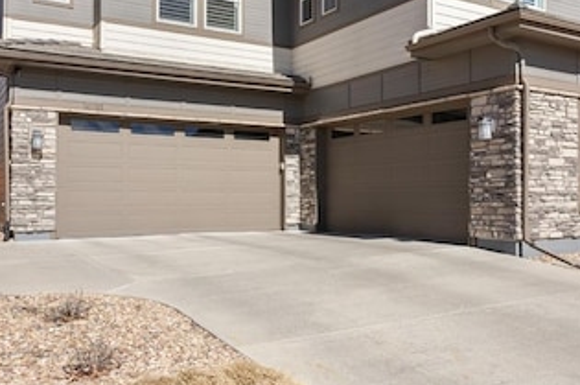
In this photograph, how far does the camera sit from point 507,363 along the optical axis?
523 cm

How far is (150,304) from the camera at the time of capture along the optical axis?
281 inches

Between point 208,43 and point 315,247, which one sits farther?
point 208,43

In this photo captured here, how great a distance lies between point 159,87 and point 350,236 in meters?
5.82

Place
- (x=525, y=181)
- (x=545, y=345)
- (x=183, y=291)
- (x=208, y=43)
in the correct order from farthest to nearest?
(x=208, y=43), (x=525, y=181), (x=183, y=291), (x=545, y=345)

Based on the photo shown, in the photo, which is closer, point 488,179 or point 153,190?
point 488,179

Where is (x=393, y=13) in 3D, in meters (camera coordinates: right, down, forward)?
(2.33, -3.99, 12.72)

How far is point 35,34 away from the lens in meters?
14.9

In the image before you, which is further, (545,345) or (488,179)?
(488,179)

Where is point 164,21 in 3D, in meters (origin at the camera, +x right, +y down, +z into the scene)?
(-3.13, -4.37, 15.18)

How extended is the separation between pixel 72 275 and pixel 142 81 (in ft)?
21.5

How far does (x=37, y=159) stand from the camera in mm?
13200

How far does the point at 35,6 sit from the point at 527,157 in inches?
479

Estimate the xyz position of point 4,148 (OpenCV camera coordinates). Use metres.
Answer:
(-6.33, -1.00, 13.79)

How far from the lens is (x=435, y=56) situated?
1161 centimetres

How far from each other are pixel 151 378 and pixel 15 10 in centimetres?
1259

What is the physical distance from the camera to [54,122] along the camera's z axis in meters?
13.3

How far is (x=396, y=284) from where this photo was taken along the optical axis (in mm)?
8120

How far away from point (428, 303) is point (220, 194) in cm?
866

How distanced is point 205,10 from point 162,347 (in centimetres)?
1182

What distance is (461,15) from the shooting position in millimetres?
11989

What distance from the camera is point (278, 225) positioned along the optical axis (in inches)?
615

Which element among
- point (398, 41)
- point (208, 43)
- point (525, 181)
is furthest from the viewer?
point (208, 43)
